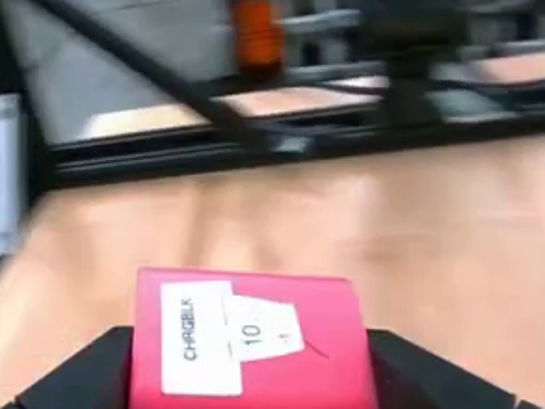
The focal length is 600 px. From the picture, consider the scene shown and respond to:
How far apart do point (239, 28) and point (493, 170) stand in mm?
2134

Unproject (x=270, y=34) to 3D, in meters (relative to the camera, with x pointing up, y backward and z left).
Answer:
(0.679, -2.488, 0.020)

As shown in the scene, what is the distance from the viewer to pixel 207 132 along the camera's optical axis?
612mm

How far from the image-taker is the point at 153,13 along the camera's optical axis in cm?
354.4

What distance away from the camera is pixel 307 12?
6.793 feet

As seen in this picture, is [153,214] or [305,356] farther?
[153,214]

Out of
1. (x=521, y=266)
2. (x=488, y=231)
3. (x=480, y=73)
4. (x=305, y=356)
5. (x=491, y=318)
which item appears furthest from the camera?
(x=480, y=73)

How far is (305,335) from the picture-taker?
0.323ft

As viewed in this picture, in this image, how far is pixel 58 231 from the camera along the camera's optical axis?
529 millimetres

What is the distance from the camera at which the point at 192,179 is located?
577 mm

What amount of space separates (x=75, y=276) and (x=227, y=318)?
400 mm

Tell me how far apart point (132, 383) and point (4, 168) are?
19.62 inches

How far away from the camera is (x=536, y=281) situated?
0.40 m

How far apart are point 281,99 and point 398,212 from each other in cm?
24.9

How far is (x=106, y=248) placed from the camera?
495mm

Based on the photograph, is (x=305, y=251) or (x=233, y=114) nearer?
(x=305, y=251)

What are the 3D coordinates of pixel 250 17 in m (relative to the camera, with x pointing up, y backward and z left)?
(0.750, -2.491, 0.102)

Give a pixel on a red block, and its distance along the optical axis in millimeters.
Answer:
(248,382), 90 millimeters
